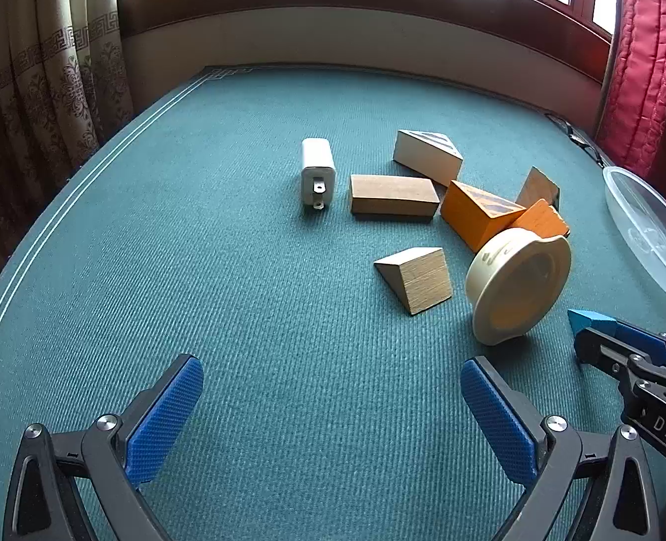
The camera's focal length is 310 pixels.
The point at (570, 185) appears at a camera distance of 26.9 cm.
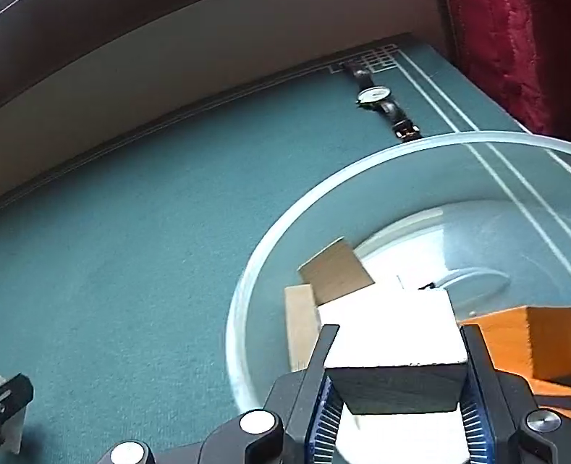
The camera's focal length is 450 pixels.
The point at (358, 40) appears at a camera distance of 52.2 cm.
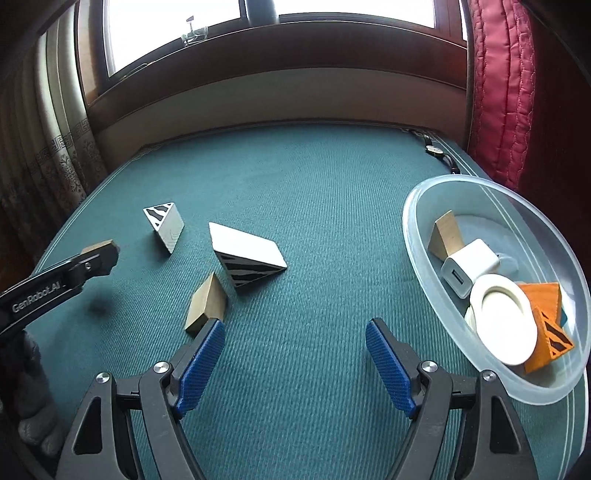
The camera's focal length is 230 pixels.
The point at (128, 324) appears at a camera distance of 14.2 cm.
